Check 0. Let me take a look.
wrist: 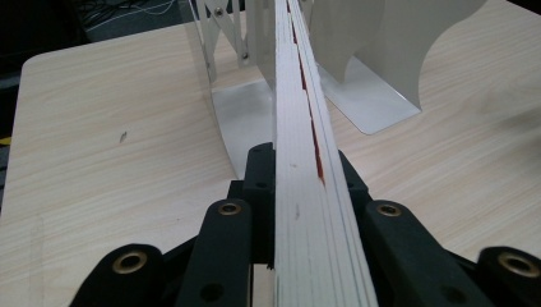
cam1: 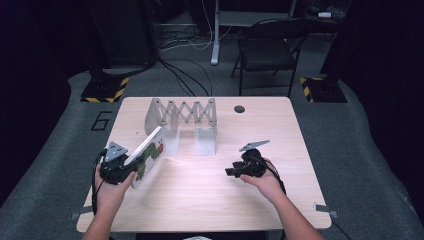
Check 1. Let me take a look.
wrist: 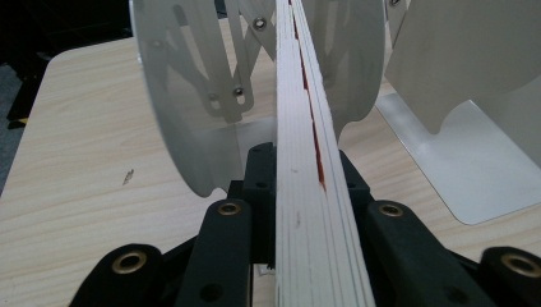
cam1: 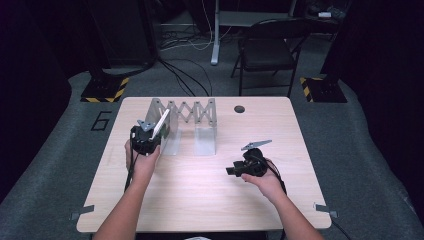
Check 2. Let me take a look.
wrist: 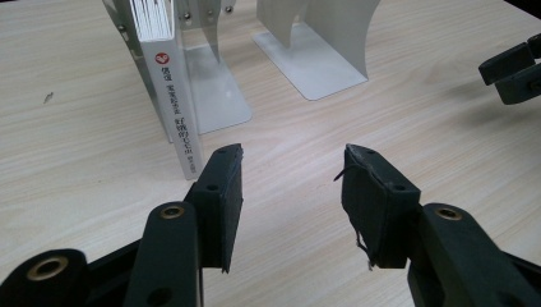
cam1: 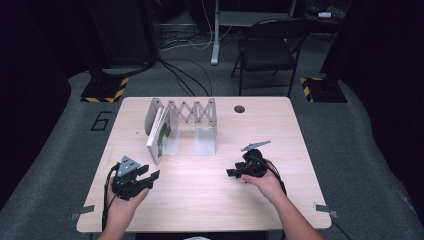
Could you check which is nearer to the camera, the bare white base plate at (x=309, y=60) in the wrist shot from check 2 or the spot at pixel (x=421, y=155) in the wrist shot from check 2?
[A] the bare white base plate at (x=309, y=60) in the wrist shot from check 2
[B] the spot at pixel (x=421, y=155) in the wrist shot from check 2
B
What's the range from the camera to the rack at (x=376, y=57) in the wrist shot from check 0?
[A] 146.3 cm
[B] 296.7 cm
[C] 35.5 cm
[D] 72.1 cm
C
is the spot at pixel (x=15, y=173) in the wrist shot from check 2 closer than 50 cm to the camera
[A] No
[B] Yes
B
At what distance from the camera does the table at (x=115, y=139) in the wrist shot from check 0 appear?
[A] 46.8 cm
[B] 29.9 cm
B
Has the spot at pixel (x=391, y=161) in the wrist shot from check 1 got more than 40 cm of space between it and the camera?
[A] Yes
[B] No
B
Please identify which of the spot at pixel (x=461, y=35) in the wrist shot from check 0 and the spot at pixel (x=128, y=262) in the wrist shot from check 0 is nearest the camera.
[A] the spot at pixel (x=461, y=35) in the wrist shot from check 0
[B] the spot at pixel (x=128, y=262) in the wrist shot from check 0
B
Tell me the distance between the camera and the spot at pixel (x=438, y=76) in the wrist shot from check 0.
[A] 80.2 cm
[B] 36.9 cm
B
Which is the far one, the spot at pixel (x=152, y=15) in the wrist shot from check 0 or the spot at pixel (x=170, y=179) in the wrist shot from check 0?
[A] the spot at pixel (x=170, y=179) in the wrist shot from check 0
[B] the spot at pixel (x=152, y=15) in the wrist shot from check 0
B
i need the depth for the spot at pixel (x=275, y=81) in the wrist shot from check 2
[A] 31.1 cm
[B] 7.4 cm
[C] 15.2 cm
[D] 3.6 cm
A
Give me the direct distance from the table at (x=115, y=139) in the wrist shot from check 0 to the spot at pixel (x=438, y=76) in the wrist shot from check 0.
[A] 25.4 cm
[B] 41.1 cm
B
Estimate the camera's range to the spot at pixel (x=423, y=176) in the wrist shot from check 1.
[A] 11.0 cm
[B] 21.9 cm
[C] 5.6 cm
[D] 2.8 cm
B
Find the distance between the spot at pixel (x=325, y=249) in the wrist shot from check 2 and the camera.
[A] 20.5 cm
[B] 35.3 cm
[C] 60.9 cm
A
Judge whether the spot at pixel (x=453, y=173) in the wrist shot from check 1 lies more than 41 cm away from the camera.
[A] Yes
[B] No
B
